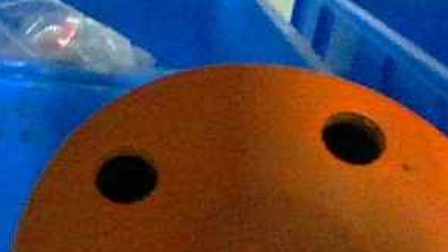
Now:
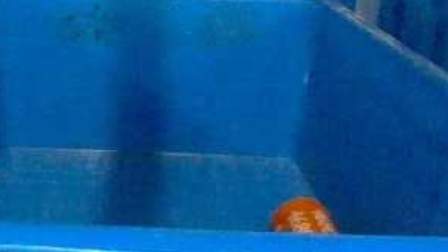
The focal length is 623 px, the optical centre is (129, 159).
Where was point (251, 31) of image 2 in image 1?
hidden
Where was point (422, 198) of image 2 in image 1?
out of view
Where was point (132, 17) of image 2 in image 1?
[71, 117]
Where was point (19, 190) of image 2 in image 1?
out of view
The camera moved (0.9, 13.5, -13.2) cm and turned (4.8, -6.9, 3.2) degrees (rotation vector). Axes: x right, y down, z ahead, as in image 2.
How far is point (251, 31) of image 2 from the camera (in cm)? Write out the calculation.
In image 1: hidden, so can't triangulate
Depth by eye ~ 55.8 cm
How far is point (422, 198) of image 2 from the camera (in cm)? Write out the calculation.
In image 1: out of view, so can't triangulate
Depth by eye ~ 34.0 cm
